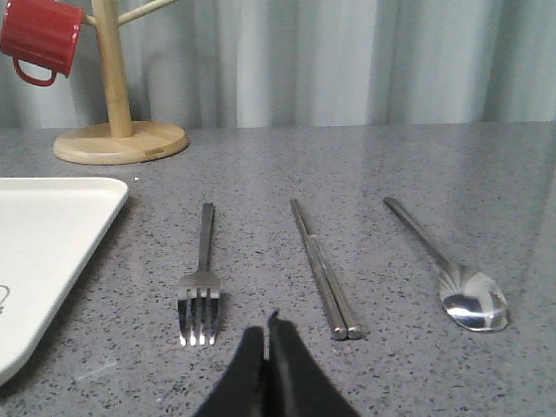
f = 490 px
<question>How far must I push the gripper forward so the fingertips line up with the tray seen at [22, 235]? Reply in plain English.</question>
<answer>The axial distance from the jaws to the tray seen at [22, 235] is 0.240 m.</answer>
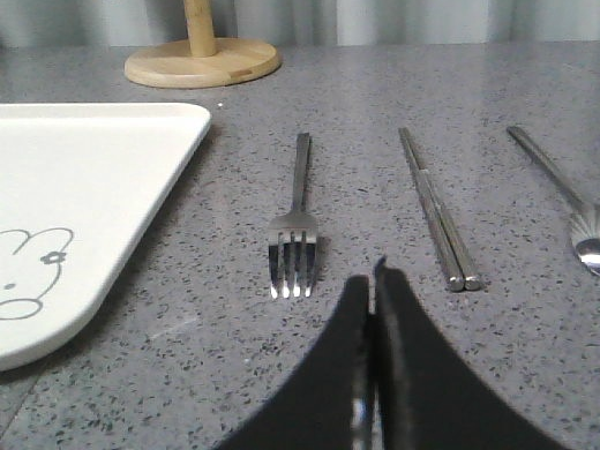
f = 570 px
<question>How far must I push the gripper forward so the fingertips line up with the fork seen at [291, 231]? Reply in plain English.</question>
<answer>The axial distance from the jaws to the fork seen at [291, 231] is 0.146 m.</answer>
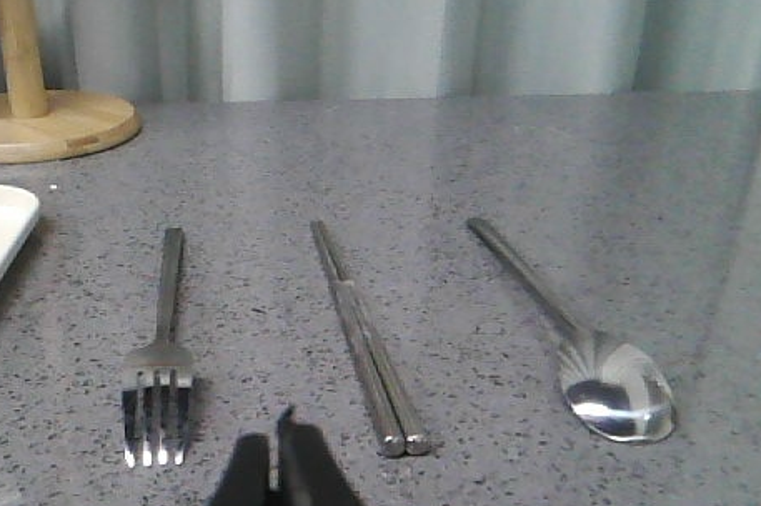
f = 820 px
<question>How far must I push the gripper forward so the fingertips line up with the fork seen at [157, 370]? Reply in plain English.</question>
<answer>The axial distance from the jaws to the fork seen at [157, 370] is 0.146 m.</answer>
